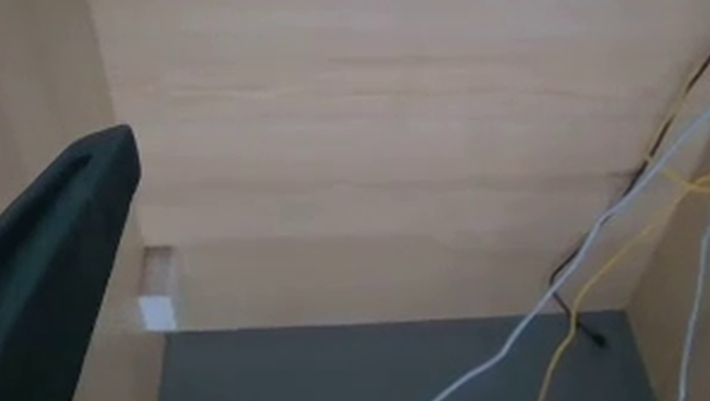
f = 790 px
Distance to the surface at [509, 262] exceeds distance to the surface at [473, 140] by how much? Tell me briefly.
Measured from the camera, the surface at [509, 262] sits behind the surface at [473, 140] by 8 inches.
